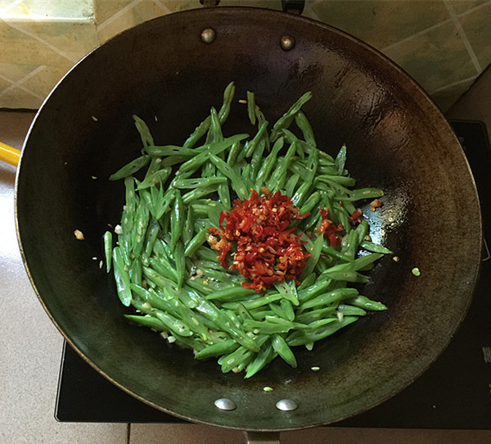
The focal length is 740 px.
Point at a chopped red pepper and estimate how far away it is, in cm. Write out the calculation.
Location: (261, 239)
Opposite edges: (244, 199), (279, 280)
Size in pixels = sqrt((279 - 244)**2 + (280 - 199)**2) = 88 px
True size ~ 7.1 cm
Distance from the camera = focal length * true size / size in pixels = 740 * 7.1 / 88 = 59.7 cm
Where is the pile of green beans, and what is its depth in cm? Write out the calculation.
Location: (195, 269)
Opposite edges: (111, 176), (384, 309)
Size in pixels = sqrt((384 - 111)**2 + (309 - 176)**2) = 304 px
True size ~ 25.0 cm
Distance from the camera = focal length * true size / size in pixels = 740 * 25.0 / 304 = 60.9 cm
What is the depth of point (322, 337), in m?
0.581
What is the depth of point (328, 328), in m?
0.582
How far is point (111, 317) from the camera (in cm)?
56.6
